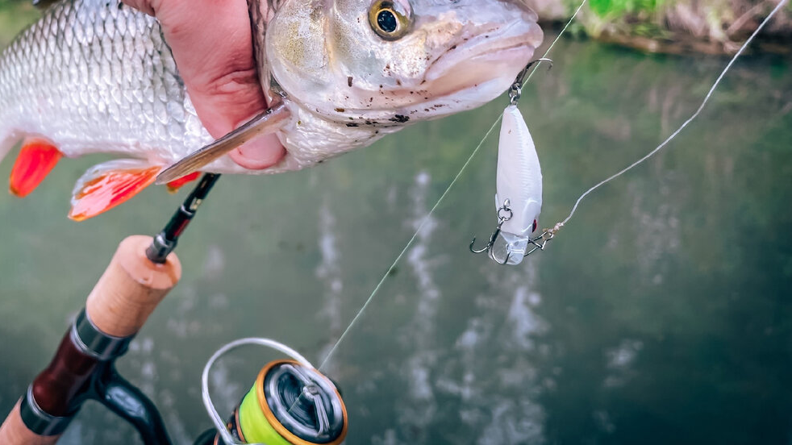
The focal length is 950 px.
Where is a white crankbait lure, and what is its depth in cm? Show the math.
Location: (516, 185)
Edges: (512, 263), (527, 64)
Apparent span = sqrt((527 - 512)^2 + (263 - 64)^2) = 200 px
Real span ≈ 5.6 cm
Depth = focal length * real span / apparent span = 950 * 5.6 / 200 = 26.6 cm
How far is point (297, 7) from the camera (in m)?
0.273
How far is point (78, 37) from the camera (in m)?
0.364
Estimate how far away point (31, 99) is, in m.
0.389
